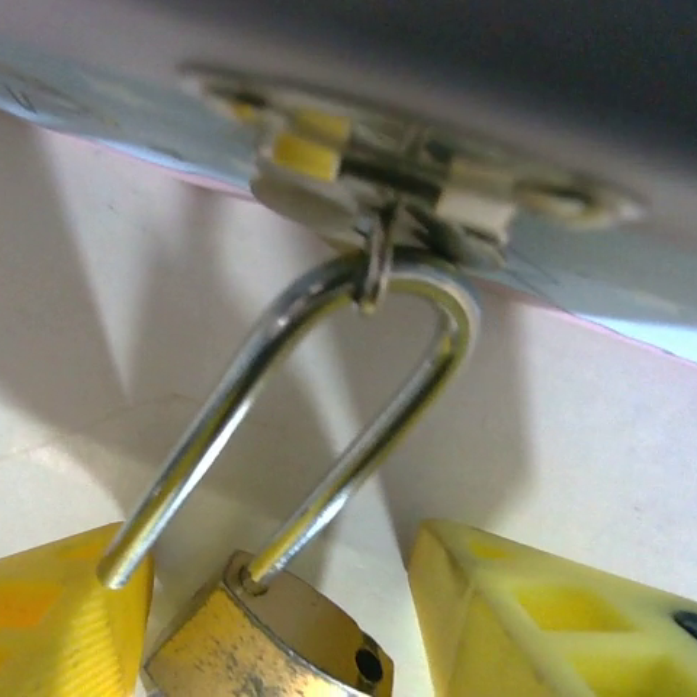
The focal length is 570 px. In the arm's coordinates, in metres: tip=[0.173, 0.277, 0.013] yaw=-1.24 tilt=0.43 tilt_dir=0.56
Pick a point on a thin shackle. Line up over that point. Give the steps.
Thin shackle: pixel (153, 516)
Going straight down, the gripper lands at: (288, 552)
Error right in the picture: about -0.019 m
Error up in the picture: about 0.010 m
Picture right, in the arm's axes = (cos(yaw), sin(yaw)) = (cos(-1.24), sin(-1.24)) = (0.325, -0.946)
Picture up, in the arm's axes = (-sin(yaw), cos(yaw)) = (0.946, 0.325)
Move = error right * picture right + error up * picture up = -0.019 * (0.325, -0.946) + 0.010 * (0.946, 0.325) = (0.003, 0.021) m
Target = tip + move = (0.173, 0.277) + (0.003, 0.021) = (0.176, 0.298) m
Distance to move = sqrt(0.003^2 + 0.021^2) = 0.021 m
Lined up before the move (within 0.02 m)? 0.021 >= 0.02, so no
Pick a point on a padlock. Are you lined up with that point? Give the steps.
Padlock: pixel (259, 632)
Going straight down, the gripper lands at: (288, 552)
Error right in the picture: about -0.003 m
Error up in the picture: about -0.006 m
Picture right, in the arm's axes = (cos(yaw), sin(yaw)) = (cos(-1.24), sin(-1.24)) = (0.325, -0.946)
Picture up, in the arm's axes = (-sin(yaw), cos(yaw)) = (0.946, 0.325)
Move = error right * picture right + error up * picture up = -0.003 * (0.325, -0.946) + (-0.006) * (0.946, 0.325) = (-0.007, 0.001) m
Target = tip + move = (0.173, 0.277) + (-0.007, 0.001) = (0.166, 0.278) m
Distance to move = sqrt((-0.007)^2 + 0.001^2) = 0.007 m
Lined up (within 0.02 m)? 0.007 < 0.02, so yes
